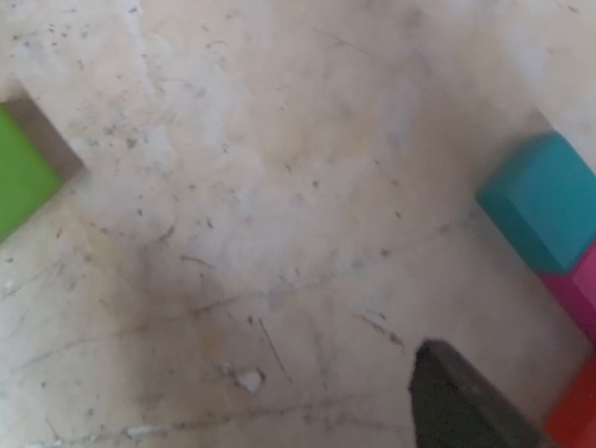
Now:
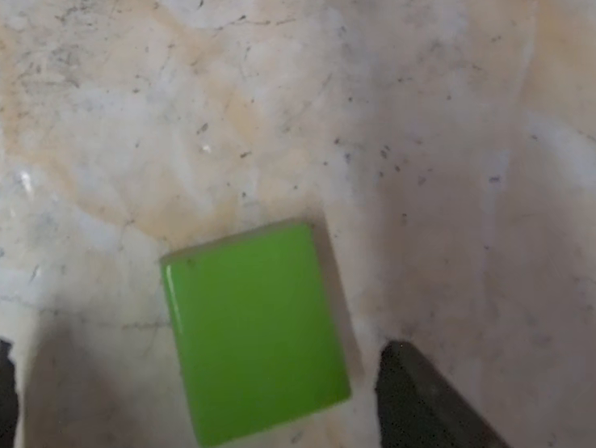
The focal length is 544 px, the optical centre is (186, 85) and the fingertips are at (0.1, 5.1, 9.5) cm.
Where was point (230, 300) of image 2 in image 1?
out of view
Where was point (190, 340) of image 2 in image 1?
out of view
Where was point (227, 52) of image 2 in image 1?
out of view
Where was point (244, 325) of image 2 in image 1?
out of view
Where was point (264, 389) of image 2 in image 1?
out of view
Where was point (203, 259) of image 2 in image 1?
out of view
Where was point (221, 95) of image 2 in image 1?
out of view
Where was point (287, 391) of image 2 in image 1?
[15, 201]
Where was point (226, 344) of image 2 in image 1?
out of view
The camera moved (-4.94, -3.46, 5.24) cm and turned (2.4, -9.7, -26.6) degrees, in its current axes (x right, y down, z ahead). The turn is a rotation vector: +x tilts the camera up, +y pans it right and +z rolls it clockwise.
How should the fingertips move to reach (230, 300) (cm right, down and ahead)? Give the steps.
Match in image 1: out of view, so can't triangulate
Depth by eye ≈ 10.0 cm
Right of the camera ≈ 0.8 cm
Down from the camera ≈ 3.7 cm
From the fingertips = (right, down, depth) − fingertips = (0.8, 3.7, 10.0) − (0.1, 5.1, 9.5) = (0.7, -1.4, 0.5) cm
Between the fingers? maybe
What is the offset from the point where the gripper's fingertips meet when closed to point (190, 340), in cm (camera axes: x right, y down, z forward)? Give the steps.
Match in image 1: out of view, so can't triangulate
Depth by eye ≈ 9.8 cm
Right of the camera ≈ 0.1 cm
Down from the camera ≈ 4.3 cm
From the fingertips = (right, down, depth) − fingertips = (0.1, 4.3, 9.8) − (0.1, 5.1, 9.5) = (0.0, -0.8, 0.3) cm
Between the fingers? maybe
